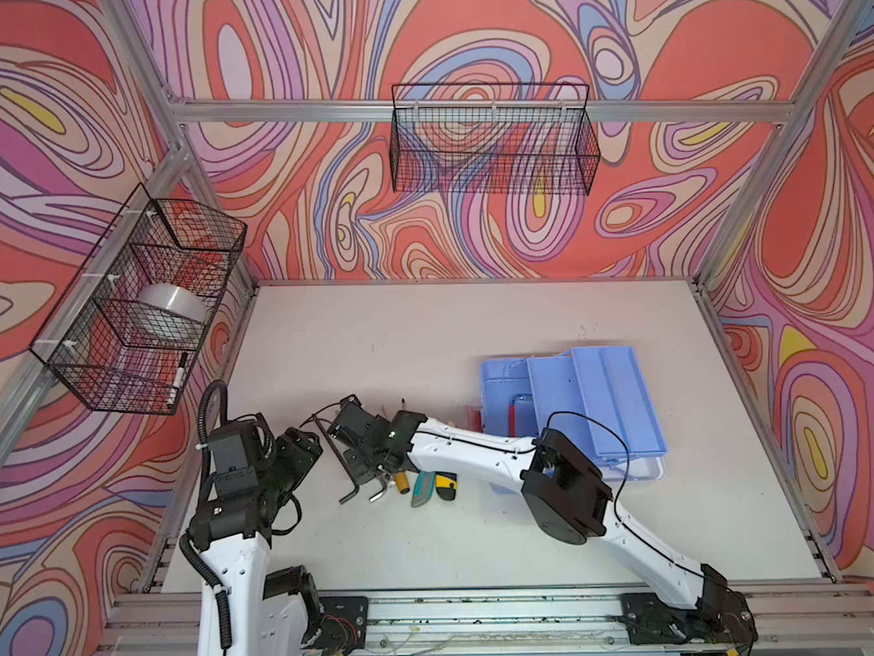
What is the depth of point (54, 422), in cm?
66.7
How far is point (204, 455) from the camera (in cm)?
59.5
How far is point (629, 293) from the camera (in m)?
1.281
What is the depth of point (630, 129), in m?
0.992
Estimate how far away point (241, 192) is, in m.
1.078
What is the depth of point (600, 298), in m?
1.254
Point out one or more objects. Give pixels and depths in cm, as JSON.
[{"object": "grey duct tape roll", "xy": [179, 300], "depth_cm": 75.3}, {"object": "aluminium mounting rail", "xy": [137, 622], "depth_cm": 75.9}]
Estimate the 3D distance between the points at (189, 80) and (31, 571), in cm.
82.5
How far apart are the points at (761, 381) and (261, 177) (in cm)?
119.1
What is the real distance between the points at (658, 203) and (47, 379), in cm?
118.1
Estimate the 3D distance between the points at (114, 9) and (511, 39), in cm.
65.9
